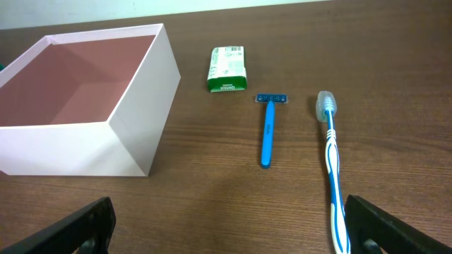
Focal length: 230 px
lateral offset of the blue razor seen at 267,131 from the gripper fingers (millimeters)?

right: 49

What is the projected distance from the fingertips to the blue-and-white toothbrush seen at 332,163 along the approach direction (millimeters)? Number only.

123

What is the forward (approach-axis) distance from the jaw tips to the blue razor seen at 267,131 (millimeters)? Number only.

169

The blue-and-white toothbrush seen at 332,163 is to the right of the end effector, true? Yes or no?

Yes

